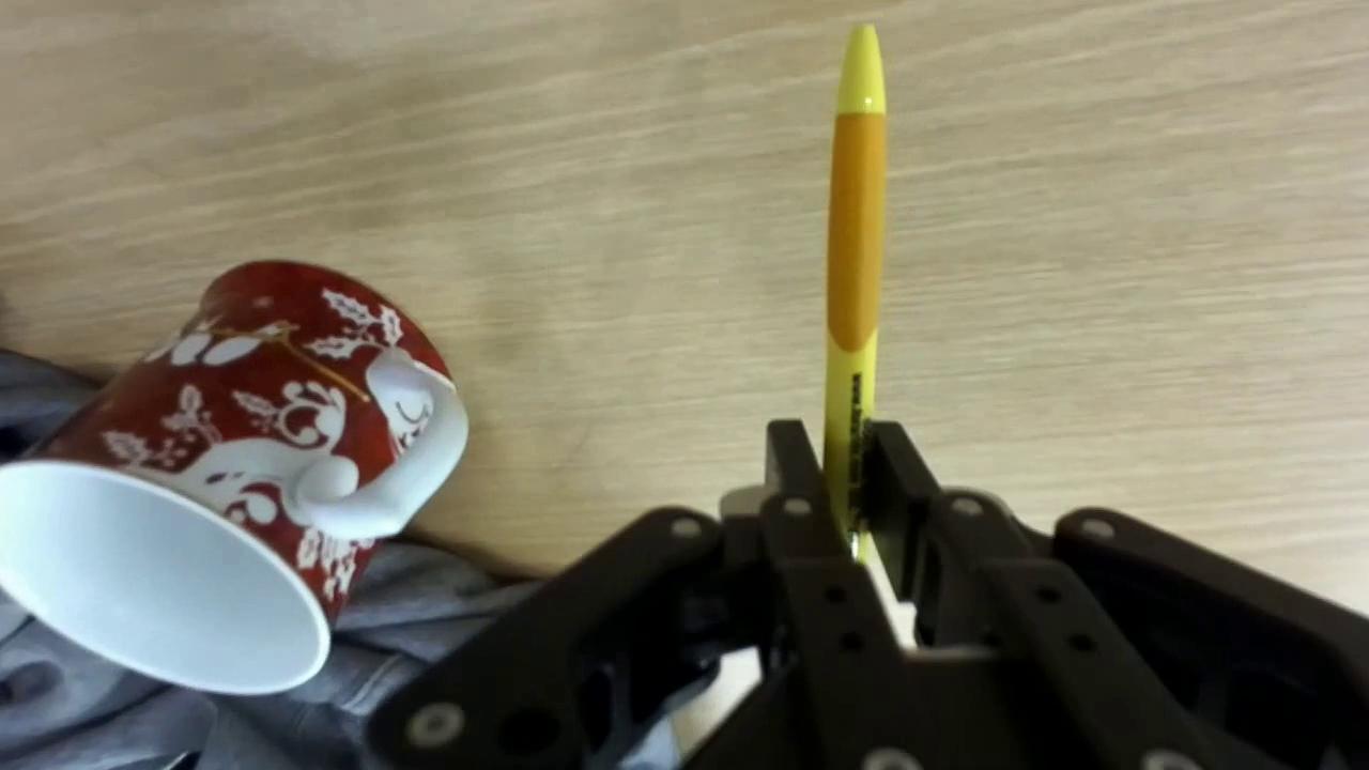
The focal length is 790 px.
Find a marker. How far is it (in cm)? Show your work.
Position in the image: (856, 229)
Endpoints: (825, 292), (879, 294)
Apparent span = √((879 - 825)² + (294 - 292)²) = 54 px
Real span ≈ 1.0 cm
Depth = focal length · real span / apparent span = 790 · 1.0 / 54 = 14.6 cm
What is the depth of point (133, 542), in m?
0.22
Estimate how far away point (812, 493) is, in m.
0.13
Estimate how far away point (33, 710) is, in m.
0.28
